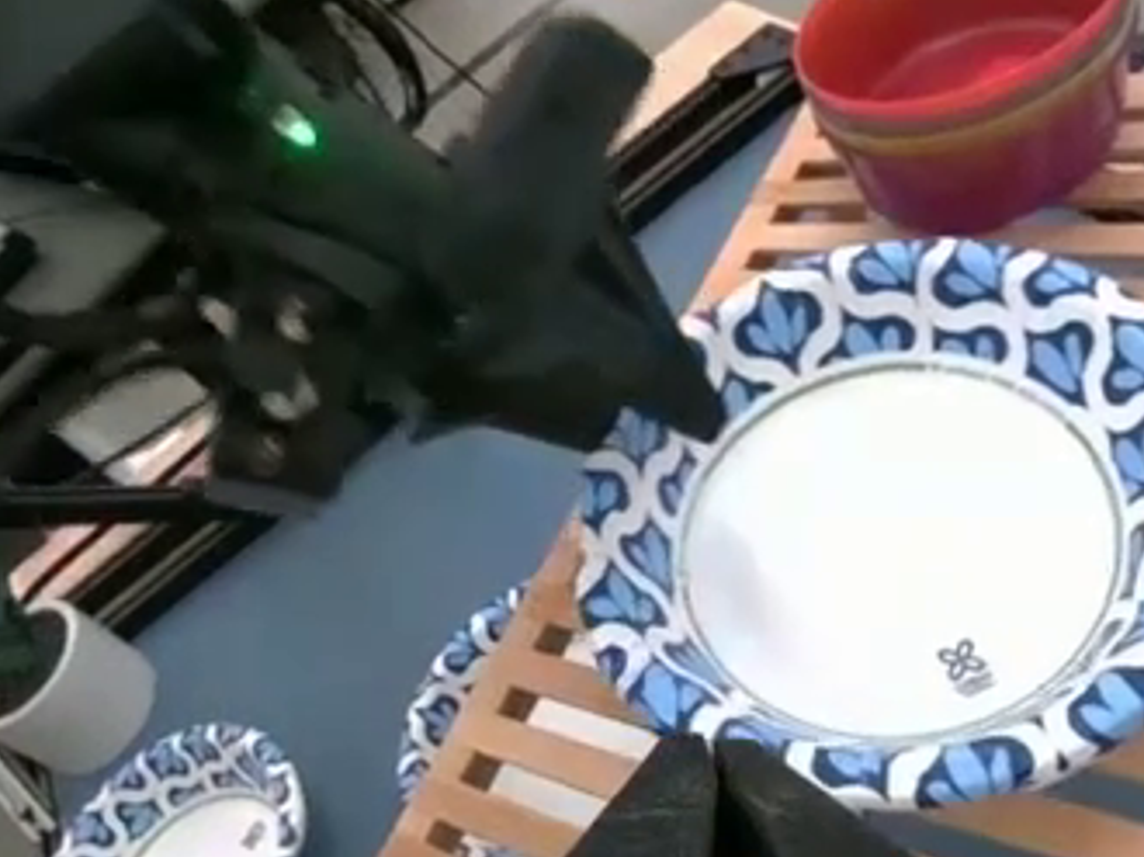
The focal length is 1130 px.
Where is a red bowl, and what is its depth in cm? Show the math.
Location: (962, 46)
Endpoints: (809, 98), (1121, 98)
Size in the image = 1121 - 809 = 312 px
Physical size ≈ 11.5 cm
Depth = focal length · physical size / size in the image = 1130 · 11.5 / 312 = 41.7 cm
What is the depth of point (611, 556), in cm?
35.4
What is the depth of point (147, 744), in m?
0.80
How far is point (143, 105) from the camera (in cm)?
23.8
